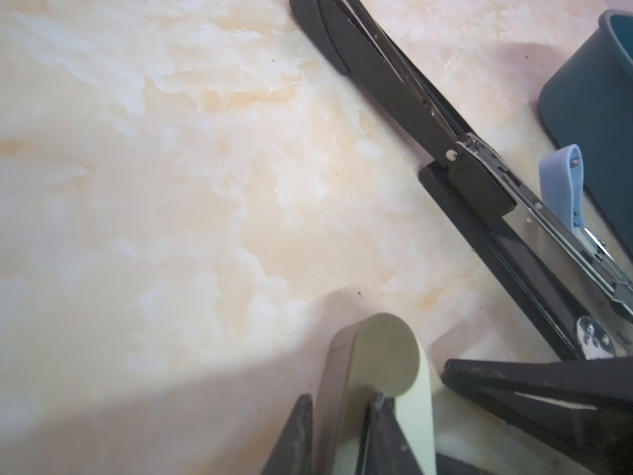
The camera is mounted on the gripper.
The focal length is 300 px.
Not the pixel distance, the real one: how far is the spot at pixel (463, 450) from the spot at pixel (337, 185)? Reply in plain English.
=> Going straight from the spot at pixel (463, 450) to the spot at pixel (337, 185) covers 12.6 cm.
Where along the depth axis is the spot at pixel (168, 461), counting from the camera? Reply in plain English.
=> The camera is separated from the spot at pixel (168, 461) by 9.4 cm.
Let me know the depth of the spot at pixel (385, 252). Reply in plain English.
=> In this image, the depth of the spot at pixel (385, 252) is roughly 14.7 cm.
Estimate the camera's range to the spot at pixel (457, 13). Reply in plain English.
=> The image puts the spot at pixel (457, 13) at a depth of 27.4 cm.
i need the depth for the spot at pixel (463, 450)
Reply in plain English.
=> Judging by eye, the spot at pixel (463, 450) is 12.1 cm from the camera.
